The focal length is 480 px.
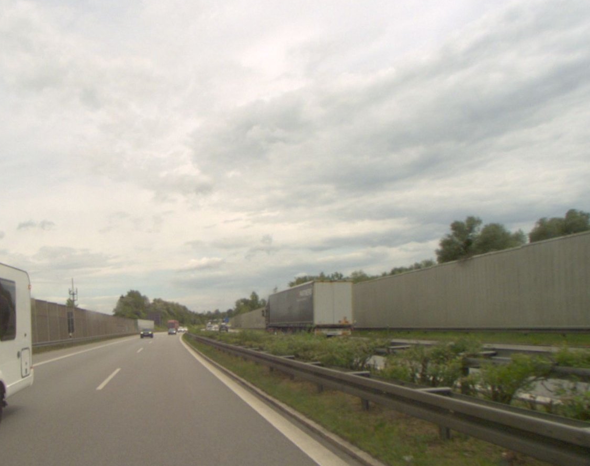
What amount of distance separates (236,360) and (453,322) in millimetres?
18232

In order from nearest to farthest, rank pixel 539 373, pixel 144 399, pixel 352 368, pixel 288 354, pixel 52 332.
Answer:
1. pixel 539 373
2. pixel 352 368
3. pixel 144 399
4. pixel 288 354
5. pixel 52 332

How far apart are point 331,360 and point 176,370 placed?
340 inches

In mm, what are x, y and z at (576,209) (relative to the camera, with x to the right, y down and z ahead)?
(44236, -2332, 99396)

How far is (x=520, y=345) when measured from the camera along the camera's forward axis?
23.2 metres

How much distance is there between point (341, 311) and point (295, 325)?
23.7 feet

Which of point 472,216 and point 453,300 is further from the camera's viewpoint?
point 472,216

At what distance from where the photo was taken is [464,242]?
3312 inches

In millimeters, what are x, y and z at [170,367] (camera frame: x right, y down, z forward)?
(-4726, 5048, 17357)

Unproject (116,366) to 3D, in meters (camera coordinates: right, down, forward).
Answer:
(-7.23, 5.29, 18.00)

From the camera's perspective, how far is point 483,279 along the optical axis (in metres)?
29.8

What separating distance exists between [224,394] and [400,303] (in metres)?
29.0

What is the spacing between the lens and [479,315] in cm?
2988

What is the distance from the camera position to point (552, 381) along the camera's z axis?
5.59 m

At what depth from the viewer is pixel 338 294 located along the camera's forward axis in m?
30.6

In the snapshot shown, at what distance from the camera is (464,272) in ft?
103

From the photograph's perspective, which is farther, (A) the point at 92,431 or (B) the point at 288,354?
(B) the point at 288,354

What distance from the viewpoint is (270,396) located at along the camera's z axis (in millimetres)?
9902

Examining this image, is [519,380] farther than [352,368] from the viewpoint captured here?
No

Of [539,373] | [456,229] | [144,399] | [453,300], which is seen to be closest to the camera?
[539,373]

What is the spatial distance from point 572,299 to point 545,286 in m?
1.56

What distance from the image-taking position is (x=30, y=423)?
6902mm

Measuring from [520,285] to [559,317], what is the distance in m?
2.73
